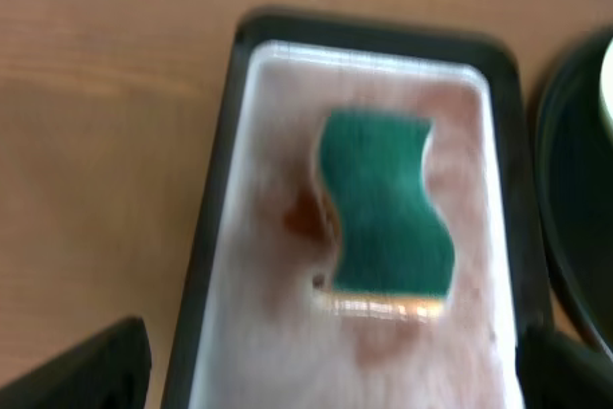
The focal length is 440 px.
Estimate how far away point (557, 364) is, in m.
0.079
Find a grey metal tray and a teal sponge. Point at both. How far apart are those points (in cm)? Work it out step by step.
Grey metal tray: pixel (365, 73), depth ≈ 31.5 cm
Teal sponge: pixel (382, 203), depth ≈ 24.8 cm
Difference across the image ≈ 9.2 cm
Depth difference = 31.5 - 24.8 = 6.7 cm
Distance = √(difference across the image² + depth difference²) = √(9.2² + 6.7²) = 11.4 cm
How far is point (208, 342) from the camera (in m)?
0.225
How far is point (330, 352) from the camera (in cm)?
23.2
